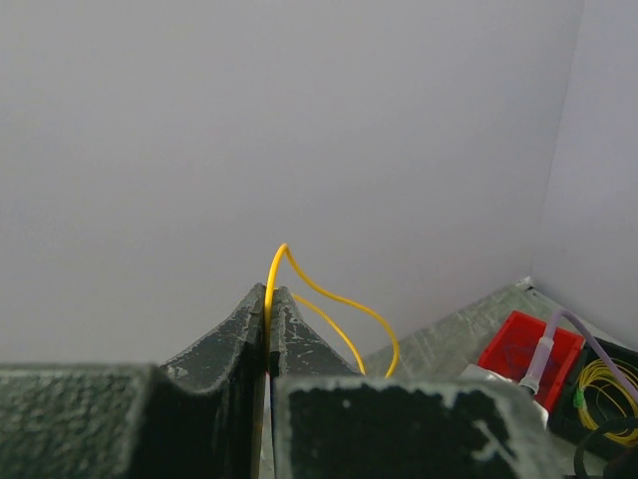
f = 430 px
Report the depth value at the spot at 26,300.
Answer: ~51.5 cm
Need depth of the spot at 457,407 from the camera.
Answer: ~3.3 cm
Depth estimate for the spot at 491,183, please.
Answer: ~82.3 cm
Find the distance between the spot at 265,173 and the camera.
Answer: ~59.1 cm
